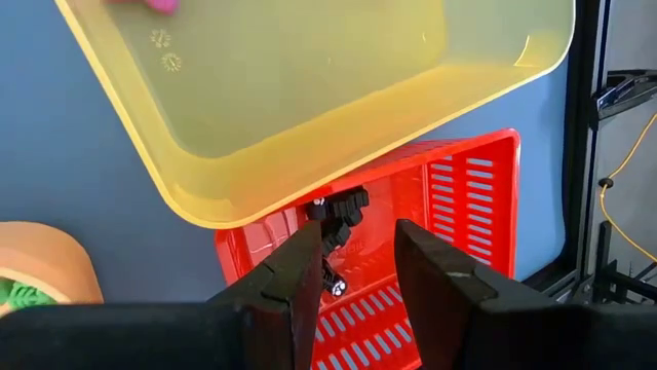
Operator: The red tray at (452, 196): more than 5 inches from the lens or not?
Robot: yes
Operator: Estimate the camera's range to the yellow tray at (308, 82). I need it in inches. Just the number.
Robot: 6.7
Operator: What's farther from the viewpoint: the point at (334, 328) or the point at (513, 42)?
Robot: point at (334, 328)
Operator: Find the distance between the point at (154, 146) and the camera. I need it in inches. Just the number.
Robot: 4.0
